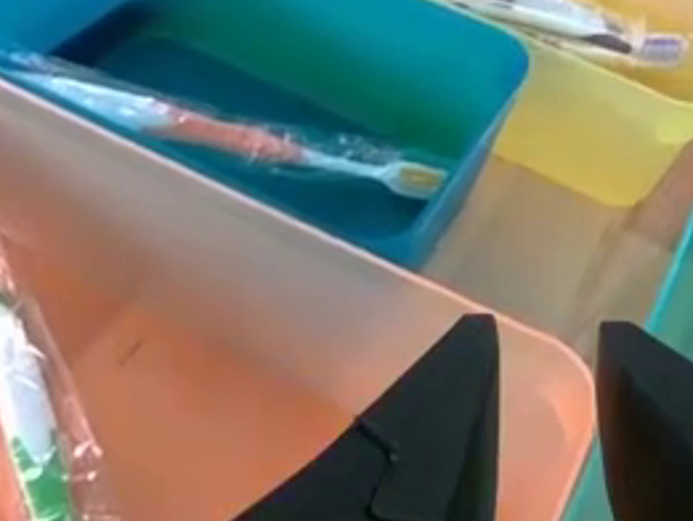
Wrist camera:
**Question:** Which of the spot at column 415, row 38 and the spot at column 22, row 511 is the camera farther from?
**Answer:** spot at column 415, row 38

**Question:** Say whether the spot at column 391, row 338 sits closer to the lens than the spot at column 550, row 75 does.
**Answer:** yes

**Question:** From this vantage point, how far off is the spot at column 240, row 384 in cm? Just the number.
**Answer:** 29.7

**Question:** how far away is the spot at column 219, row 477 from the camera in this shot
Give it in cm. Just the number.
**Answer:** 27.5

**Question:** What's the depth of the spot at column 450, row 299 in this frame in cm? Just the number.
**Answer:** 24.3

